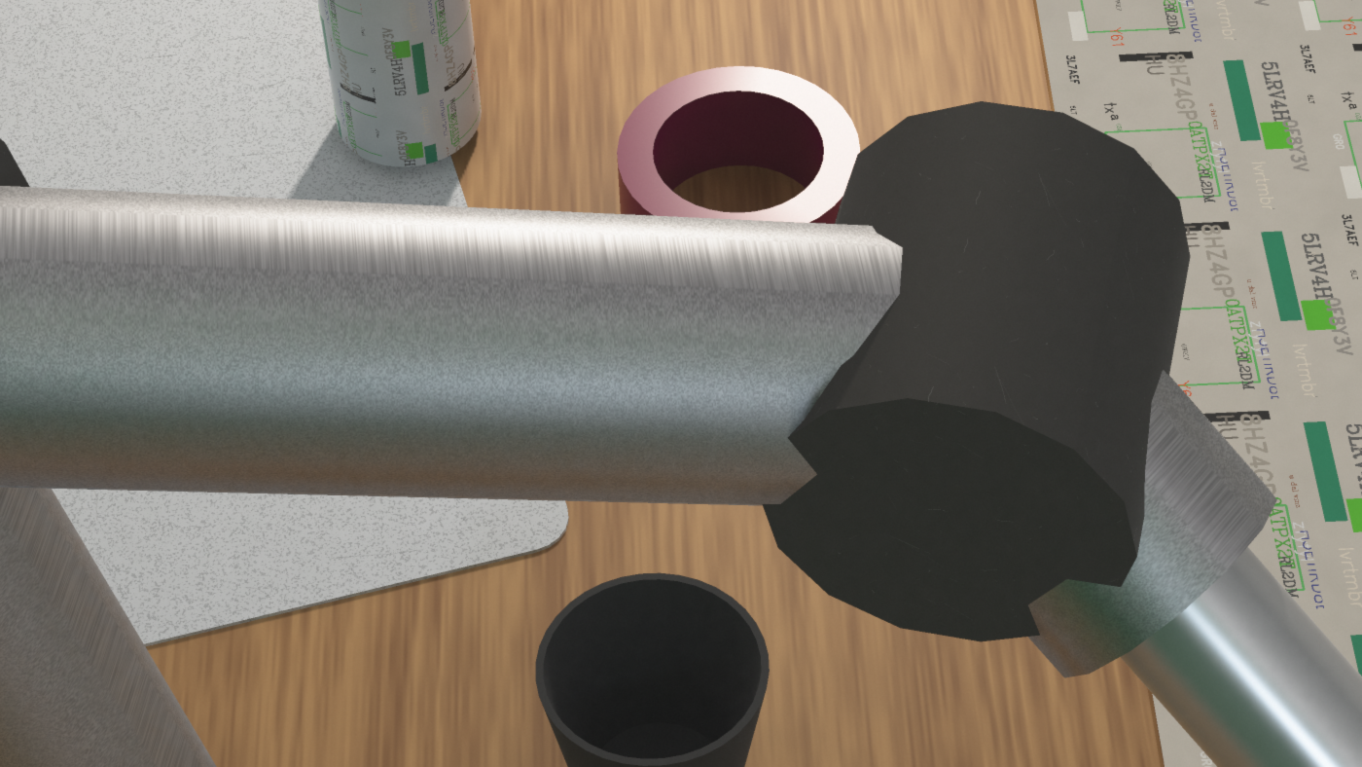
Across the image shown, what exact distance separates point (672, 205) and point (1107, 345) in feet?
2.067

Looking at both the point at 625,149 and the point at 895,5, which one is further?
the point at 895,5

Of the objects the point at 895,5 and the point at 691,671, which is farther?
the point at 895,5

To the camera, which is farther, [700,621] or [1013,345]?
[700,621]

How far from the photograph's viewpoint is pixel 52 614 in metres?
0.735

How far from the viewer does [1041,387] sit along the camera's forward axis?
27.22 inches

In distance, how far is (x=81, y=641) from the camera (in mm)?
746

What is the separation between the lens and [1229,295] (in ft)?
7.699

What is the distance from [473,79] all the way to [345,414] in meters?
0.729

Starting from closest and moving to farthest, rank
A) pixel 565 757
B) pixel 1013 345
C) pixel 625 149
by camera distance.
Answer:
pixel 1013 345 < pixel 565 757 < pixel 625 149

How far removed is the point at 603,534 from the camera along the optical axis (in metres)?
1.272

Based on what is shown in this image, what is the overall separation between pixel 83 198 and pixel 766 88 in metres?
0.713

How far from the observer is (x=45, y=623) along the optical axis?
0.734 metres

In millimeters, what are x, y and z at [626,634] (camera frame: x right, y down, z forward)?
(-21, 96, 1171)

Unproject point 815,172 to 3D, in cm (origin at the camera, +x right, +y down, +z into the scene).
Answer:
(6.1, -9.6, 138.0)

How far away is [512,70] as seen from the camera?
57.25 inches

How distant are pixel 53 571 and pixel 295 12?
78.2 cm

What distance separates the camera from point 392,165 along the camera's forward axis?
1.403 metres

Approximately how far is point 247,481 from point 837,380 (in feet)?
0.449

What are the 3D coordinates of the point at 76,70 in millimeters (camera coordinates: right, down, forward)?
(-290, -150, 1459)

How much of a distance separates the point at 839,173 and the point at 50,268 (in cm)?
70.5

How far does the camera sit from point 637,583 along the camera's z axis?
1156mm

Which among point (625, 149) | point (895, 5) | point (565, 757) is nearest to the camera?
point (565, 757)
